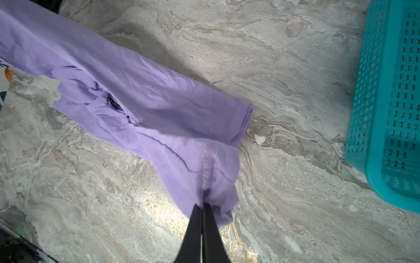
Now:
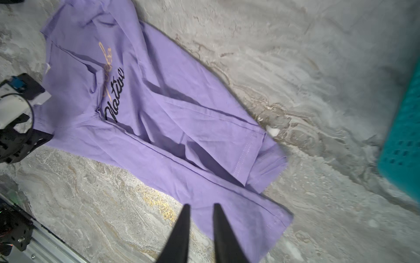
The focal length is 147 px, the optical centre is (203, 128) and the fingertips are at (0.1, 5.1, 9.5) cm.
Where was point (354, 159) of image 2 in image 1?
[328, 155]
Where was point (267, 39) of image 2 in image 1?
[247, 68]
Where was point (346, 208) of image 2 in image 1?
[329, 197]
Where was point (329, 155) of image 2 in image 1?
[308, 153]
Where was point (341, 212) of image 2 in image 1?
[326, 202]
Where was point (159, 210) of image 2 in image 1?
[168, 222]
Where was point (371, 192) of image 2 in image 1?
[346, 180]
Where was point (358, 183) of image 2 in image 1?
[334, 174]
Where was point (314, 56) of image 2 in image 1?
[283, 78]
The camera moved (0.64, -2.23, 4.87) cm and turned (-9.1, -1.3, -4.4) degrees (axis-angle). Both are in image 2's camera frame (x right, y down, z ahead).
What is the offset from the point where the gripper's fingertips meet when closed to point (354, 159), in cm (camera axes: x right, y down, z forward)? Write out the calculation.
Same point in image 1: (328, 155)
Lens distortion: small
With the camera's turn undone = (328, 155) rotated by (9.1, 1.3, 4.4) degrees = (330, 141)
Shift in x = 330 - 354 = -24 px
Pixels from centre = 330 - 203 = 127 px
Depth = (focal length * move right - pixels from centre * move ahead) / shift = (147 * 0.64 - 127 * 4.87) / (-24) = (94.08 - 618.49) / (-24) = -524.41 / (-24) = 21.9 cm
Right of the camera: about 22.6 cm
Down from the camera: about 4.3 cm
Offset = (right, down, depth) - fingertips = (22.6, 4.3, 21.9) - (0.1, 5.1, 9.5) = (22.5, -0.8, 12.4) cm
Would closing now pinch that exact spot? no
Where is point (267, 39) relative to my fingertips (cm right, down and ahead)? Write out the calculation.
Same point in image 1: (247, 68)
Lens distortion: small
With the camera's turn undone = (247, 68) rotated by (9.1, 1.3, 4.4) degrees = (260, 42)
Shift in x = 260 - 267 = -7 px, too small to triangulate
Estimated depth: about 24.0 cm
Right of the camera: about 10.5 cm
Down from the camera: about -13.6 cm
Offset = (right, down, depth) - fingertips = (10.5, -13.6, 24.0) - (0.1, 5.1, 9.5) = (10.4, -18.7, 14.5) cm
Would closing now pinch that exact spot? no
